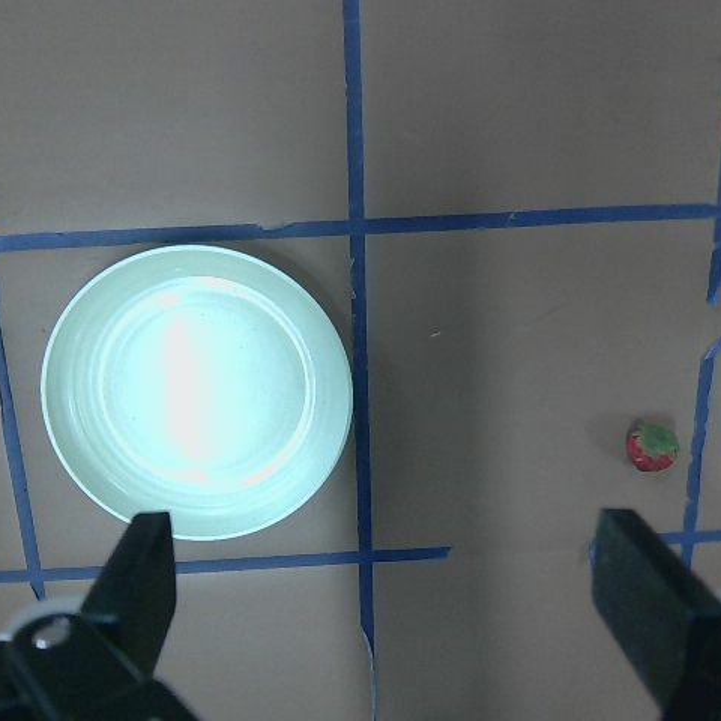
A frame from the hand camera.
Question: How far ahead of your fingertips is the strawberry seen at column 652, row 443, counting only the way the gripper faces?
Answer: 312 mm

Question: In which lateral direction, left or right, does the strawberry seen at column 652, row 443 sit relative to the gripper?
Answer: Right

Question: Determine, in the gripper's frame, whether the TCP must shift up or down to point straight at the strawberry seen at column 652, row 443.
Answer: Down

